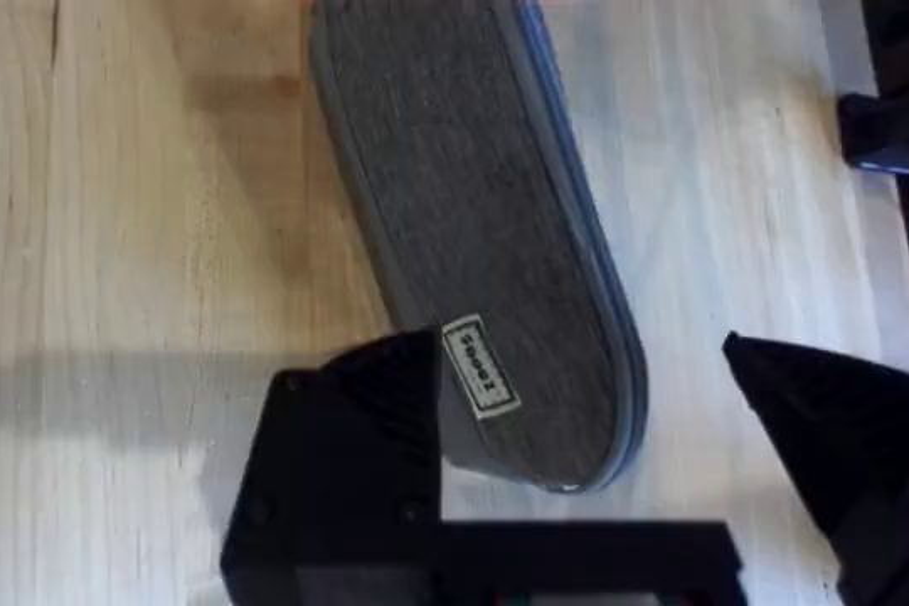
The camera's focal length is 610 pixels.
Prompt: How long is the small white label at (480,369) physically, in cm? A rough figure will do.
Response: My estimate is 4 centimeters.

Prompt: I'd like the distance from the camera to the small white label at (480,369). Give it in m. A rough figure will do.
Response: 0.22 meters from the camera.

